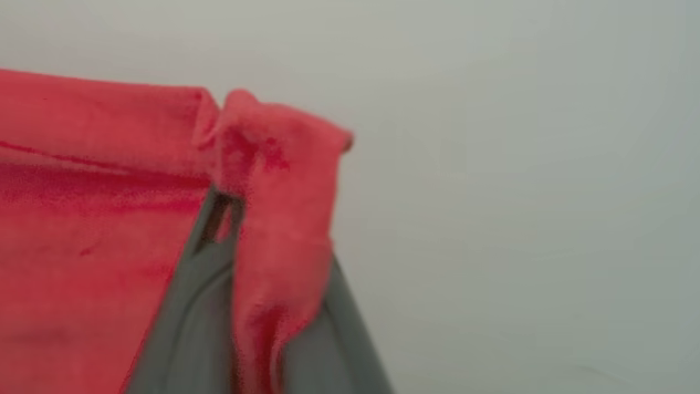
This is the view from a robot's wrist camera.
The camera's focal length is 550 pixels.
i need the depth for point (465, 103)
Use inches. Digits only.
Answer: 13.0
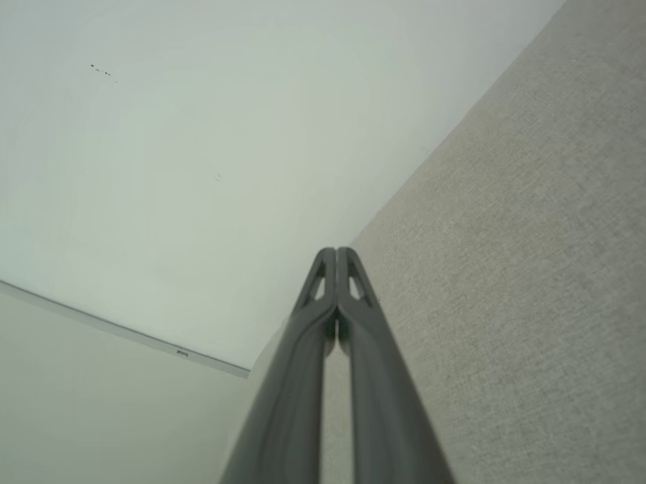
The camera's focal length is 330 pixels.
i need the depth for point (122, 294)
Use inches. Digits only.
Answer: 38.0
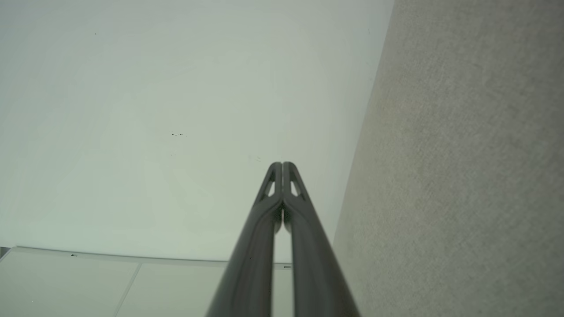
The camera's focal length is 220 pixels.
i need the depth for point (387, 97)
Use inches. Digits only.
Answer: 11.3
